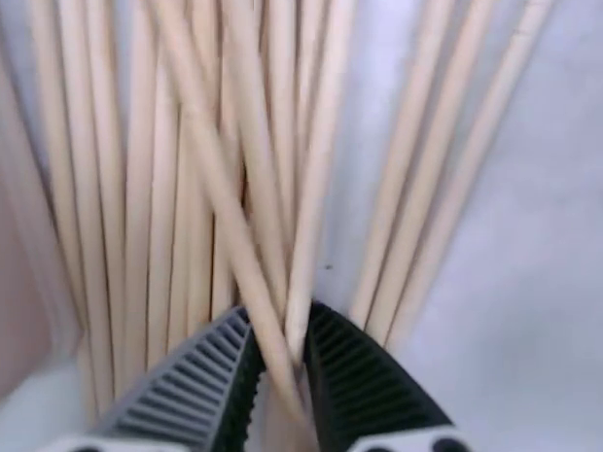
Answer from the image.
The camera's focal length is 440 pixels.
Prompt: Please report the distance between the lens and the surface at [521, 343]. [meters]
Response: 0.137 m

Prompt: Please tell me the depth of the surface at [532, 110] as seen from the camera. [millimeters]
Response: 110 mm

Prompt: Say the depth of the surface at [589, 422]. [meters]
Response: 0.147 m

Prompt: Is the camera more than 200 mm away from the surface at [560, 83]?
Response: no

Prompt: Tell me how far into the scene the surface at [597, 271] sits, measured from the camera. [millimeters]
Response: 126 mm

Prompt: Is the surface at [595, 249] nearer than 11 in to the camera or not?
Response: yes

